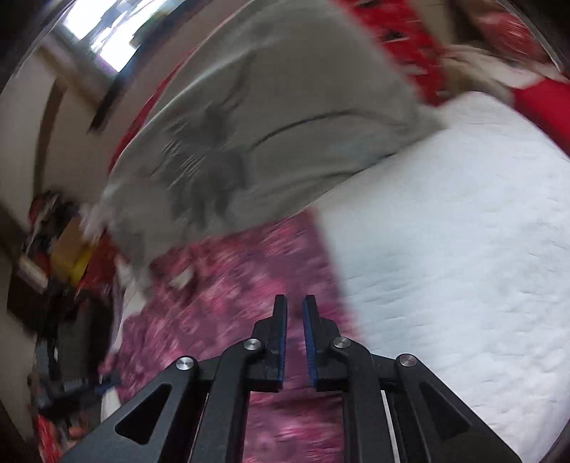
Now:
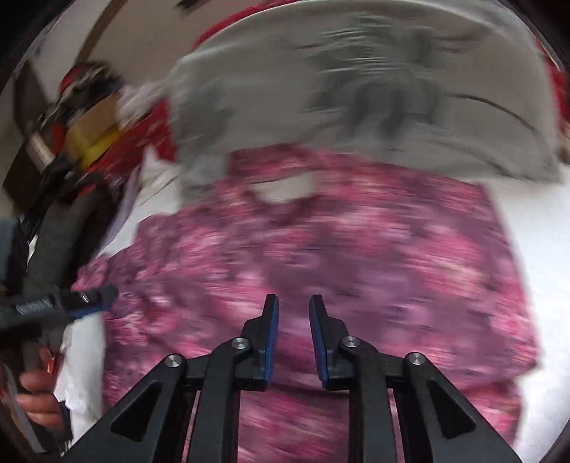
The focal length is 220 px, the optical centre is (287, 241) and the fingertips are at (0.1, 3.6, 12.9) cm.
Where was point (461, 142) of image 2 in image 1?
[280, 182]
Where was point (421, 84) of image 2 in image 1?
[225, 158]
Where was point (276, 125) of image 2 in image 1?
[165, 235]
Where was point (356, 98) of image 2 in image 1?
[193, 196]
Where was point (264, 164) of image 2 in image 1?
[171, 264]
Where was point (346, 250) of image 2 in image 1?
[210, 315]
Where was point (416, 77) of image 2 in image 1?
[222, 153]
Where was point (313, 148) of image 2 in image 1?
[191, 243]
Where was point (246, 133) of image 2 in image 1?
[154, 245]
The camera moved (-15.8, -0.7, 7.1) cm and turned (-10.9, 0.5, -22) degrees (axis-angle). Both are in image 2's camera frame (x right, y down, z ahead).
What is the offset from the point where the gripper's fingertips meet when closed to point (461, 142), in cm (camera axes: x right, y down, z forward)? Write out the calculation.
Same point in image 1: (280, 182)
Lens distortion: too large to triangulate
Depth ≈ 15.6 cm
Right of the camera ≈ 18.0 cm
Down from the camera ≈ -10.2 cm
From the fingertips = (right, down, depth) - fingertips = (18.0, -10.2, 15.6) - (0.1, 3.6, 12.9) = (17.9, -13.8, 2.7) cm
Between the fingers? no
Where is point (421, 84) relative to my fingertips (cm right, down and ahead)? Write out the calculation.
Same point in image 1: (225, 158)
Lens distortion: too large to triangulate
Depth ≈ 14.3 cm
Right of the camera ≈ 13.1 cm
Down from the camera ≈ -15.4 cm
From the fingertips = (right, down, depth) - fingertips = (13.1, -15.4, 14.3) - (0.1, 3.6, 12.9) = (13.0, -19.0, 1.4) cm
Between the fingers? no
